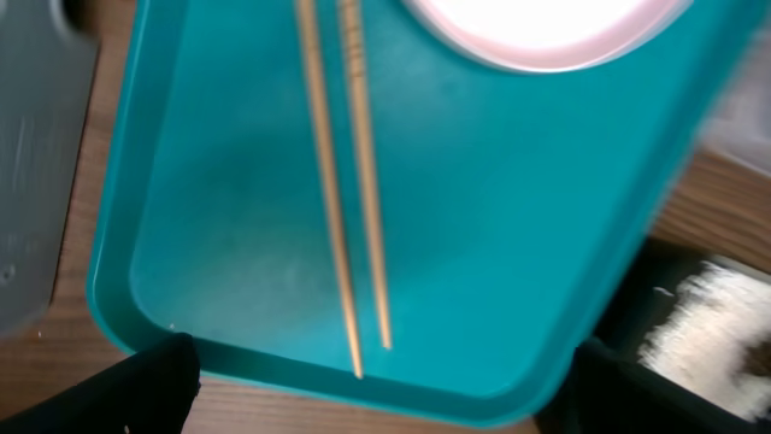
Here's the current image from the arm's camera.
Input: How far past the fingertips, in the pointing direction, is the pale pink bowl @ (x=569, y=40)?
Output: approx. 16.0 cm
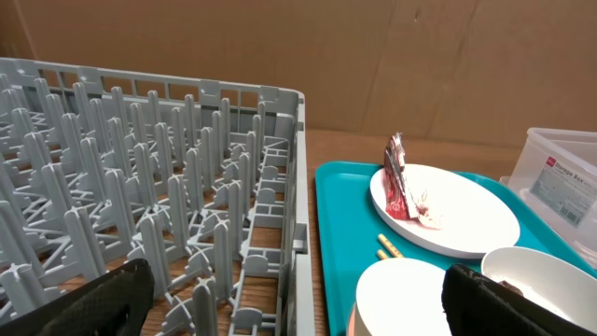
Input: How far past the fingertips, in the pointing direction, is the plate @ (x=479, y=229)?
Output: approx. 23.9 cm
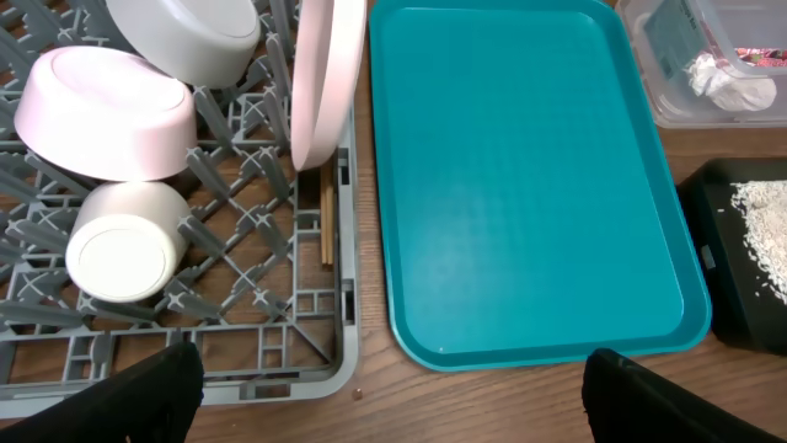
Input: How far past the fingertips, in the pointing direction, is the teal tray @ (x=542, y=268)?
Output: approx. 25.0 cm
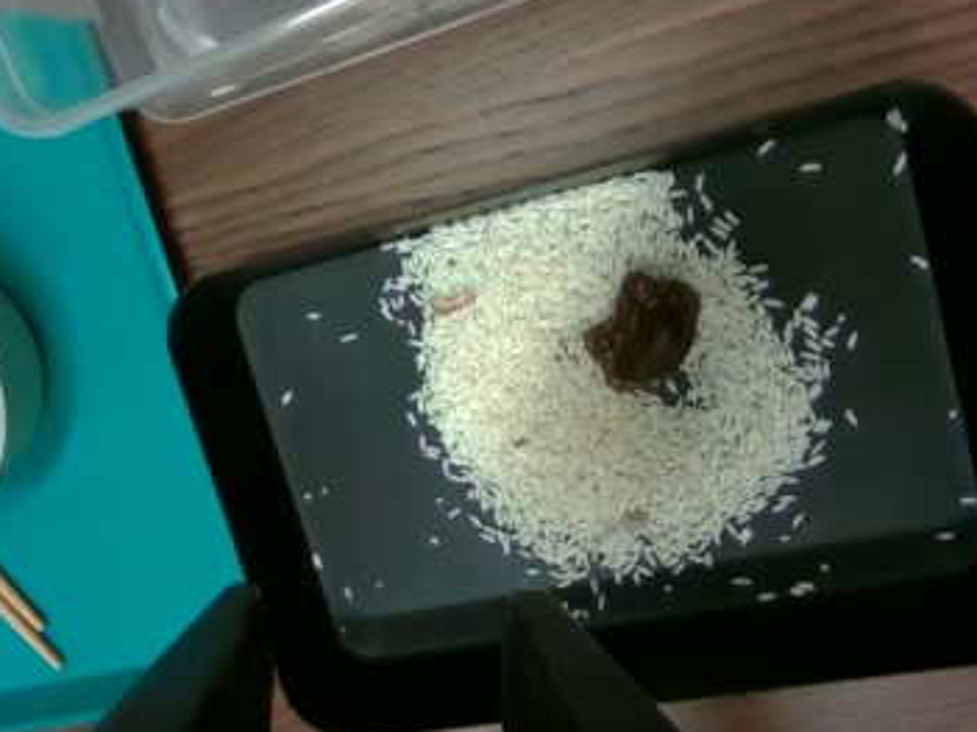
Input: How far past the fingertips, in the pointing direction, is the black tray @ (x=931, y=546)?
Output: approx. 18.4 cm
